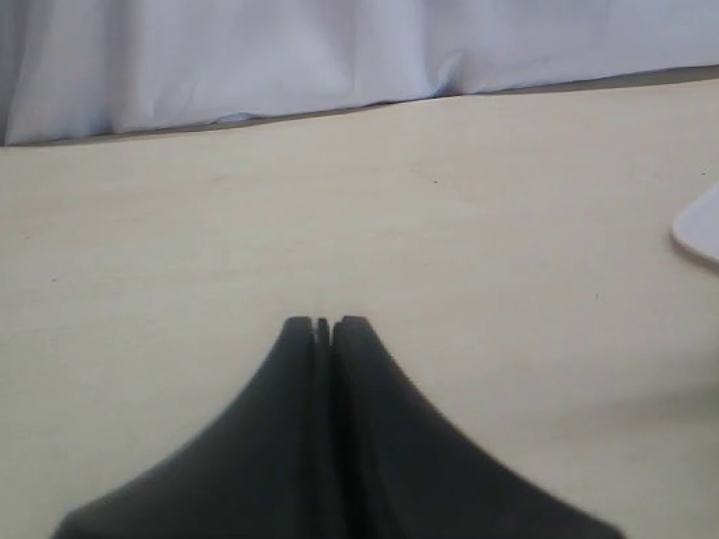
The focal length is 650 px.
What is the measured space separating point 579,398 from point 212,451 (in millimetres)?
312

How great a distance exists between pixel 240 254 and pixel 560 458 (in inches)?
10.19

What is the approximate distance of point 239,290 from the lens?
1.455 feet

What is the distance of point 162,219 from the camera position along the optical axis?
1.713 feet

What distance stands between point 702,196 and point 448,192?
183 millimetres

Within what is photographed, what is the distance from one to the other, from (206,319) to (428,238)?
168 millimetres

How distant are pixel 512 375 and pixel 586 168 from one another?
0.25m

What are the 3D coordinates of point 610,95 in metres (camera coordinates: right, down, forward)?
(0.253, -0.176, 0.665)

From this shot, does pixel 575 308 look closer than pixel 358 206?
Yes

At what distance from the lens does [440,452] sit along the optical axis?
76 millimetres

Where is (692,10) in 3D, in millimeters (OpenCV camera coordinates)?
(331, -258, 654)

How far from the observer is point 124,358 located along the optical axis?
0.40 m

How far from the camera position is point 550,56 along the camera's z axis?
26.27 inches

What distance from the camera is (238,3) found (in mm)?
596

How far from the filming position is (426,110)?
2.165 feet

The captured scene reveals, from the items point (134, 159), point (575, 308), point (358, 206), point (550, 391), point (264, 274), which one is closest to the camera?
point (550, 391)

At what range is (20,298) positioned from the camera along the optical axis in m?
0.45

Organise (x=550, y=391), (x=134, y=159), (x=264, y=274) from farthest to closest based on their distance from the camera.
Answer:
(x=134, y=159)
(x=264, y=274)
(x=550, y=391)

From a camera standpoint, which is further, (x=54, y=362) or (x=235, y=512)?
(x=54, y=362)

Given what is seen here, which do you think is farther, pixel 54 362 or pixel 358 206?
pixel 358 206

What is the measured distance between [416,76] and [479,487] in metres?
0.64

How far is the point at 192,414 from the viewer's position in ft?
1.17

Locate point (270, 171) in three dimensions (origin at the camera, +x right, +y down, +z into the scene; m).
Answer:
(-0.080, -0.087, 0.577)
